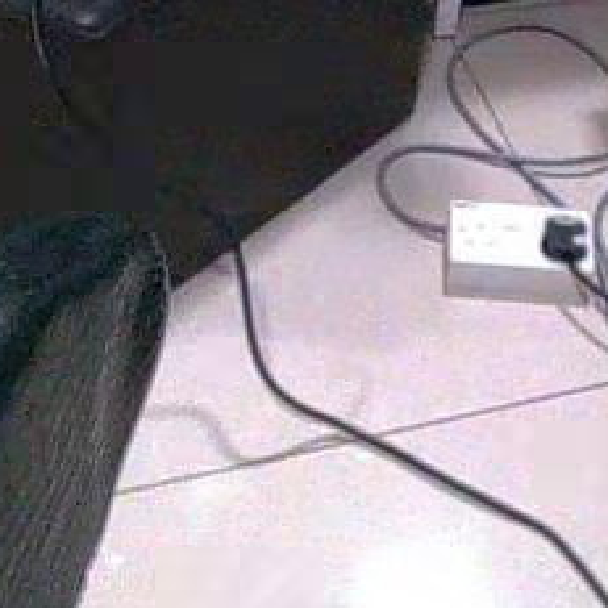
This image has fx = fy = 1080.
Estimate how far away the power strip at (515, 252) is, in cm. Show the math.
True size ≈ 13.8 cm
Opposite edges: (445, 247), (594, 259)
Size in pixels = √((594 - 445)² + (259 - 247)²) = 149 px
Depth = focal length · true size / size in pixels = 1080 · 13.8 / 149 = 100.0 cm
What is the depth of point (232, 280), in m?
0.99
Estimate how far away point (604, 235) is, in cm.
107.3
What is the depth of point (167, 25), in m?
0.80
